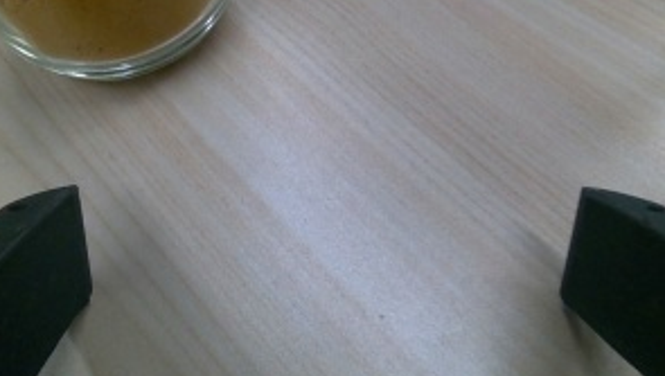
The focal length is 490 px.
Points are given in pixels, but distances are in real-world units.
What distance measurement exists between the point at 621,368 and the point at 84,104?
0.327 feet

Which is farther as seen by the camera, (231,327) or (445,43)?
(445,43)

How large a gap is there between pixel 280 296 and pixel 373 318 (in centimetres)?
1.5

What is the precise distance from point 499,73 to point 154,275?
7.7 cm

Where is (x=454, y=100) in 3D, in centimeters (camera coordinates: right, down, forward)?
(2.3, -1.7, 9.8)

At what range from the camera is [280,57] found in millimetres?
98

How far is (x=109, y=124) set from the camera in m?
0.087

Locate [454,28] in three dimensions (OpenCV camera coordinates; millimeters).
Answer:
(26, -34, 107)

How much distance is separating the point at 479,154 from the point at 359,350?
0.042 metres

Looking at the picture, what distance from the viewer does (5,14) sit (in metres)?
0.072

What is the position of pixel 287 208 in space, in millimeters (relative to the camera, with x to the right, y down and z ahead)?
(-8, 3, 83)

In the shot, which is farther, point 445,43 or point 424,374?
point 445,43

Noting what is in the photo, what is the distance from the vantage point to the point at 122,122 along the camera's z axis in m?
0.087

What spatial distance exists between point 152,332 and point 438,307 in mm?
44

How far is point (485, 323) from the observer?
0.259ft

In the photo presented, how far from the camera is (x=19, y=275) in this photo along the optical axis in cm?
5.0

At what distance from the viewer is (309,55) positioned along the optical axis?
99mm

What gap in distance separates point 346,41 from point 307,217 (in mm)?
41

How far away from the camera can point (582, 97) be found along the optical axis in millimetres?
102

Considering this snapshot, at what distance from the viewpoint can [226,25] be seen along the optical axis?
3.95 inches
